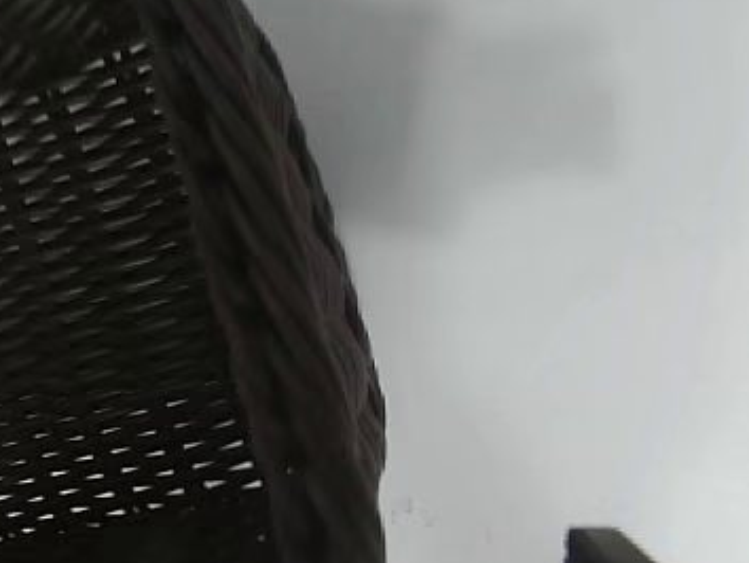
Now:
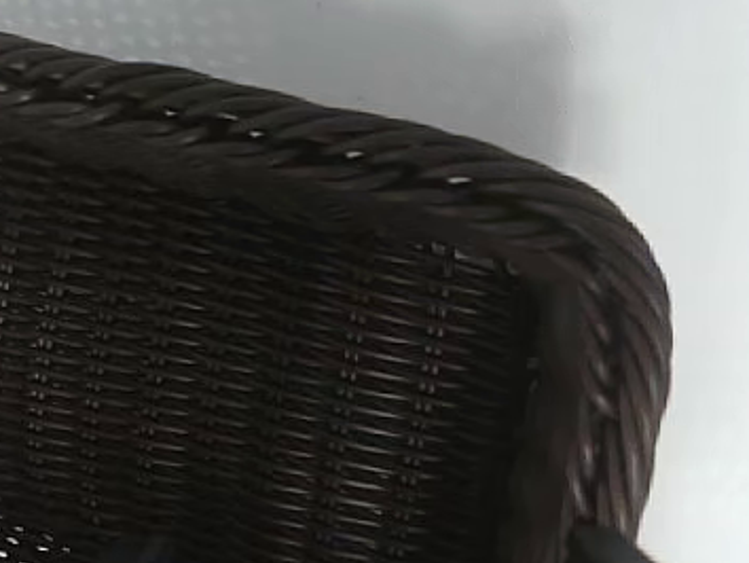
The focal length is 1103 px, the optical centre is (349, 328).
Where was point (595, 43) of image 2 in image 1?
[600, 43]
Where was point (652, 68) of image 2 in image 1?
[657, 70]
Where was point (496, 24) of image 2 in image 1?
[501, 22]
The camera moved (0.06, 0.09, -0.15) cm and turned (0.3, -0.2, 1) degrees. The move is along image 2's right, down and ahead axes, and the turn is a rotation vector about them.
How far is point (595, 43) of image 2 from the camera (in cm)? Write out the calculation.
In image 1: (600, 43)
Lens distortion: small
Without the rotation = (600, 43) rotated by (-0.3, 0.2, -1) degrees = (599, 45)
Parallax in x = 599 - 595 = 4 px, too small to triangulate
Depth ≈ 30.4 cm
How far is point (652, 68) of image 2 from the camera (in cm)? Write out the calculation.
In image 1: (657, 70)
Lens distortion: small
Without the rotation = (657, 70) rotated by (-0.3, 0.2, -1) degrees = (656, 70)
Parallax in x = 656 - 652 = 4 px, too small to triangulate
Depth ≈ 30.1 cm
